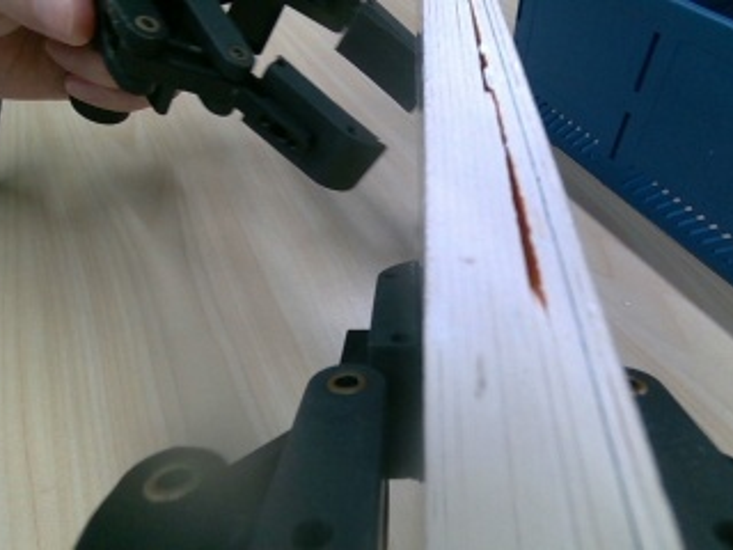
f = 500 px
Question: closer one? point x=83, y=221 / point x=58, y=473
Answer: point x=58, y=473

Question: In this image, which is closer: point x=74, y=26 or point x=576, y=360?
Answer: point x=576, y=360

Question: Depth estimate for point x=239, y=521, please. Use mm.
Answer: 55 millimeters

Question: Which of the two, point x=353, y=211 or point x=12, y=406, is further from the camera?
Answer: point x=353, y=211

